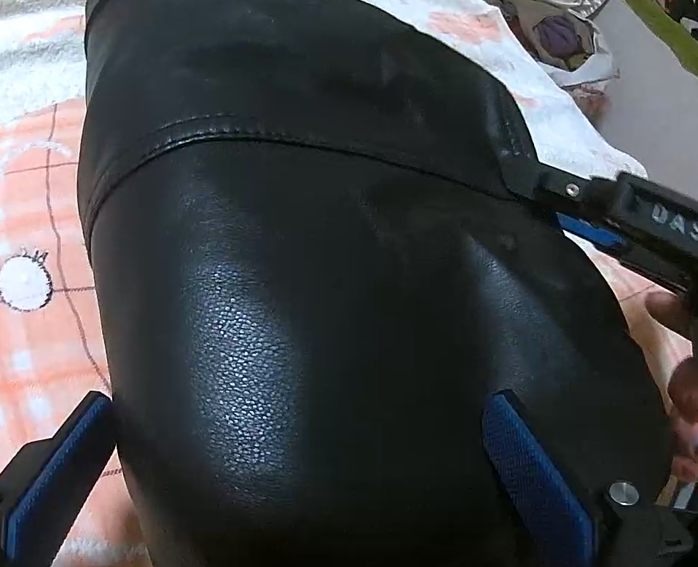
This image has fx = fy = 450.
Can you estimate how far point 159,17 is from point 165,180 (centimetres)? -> About 8.9 cm
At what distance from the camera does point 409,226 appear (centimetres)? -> About 12.9 cm
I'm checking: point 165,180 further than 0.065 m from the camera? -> Yes
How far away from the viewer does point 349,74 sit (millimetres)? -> About 149 mm
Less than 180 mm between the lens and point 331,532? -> Yes
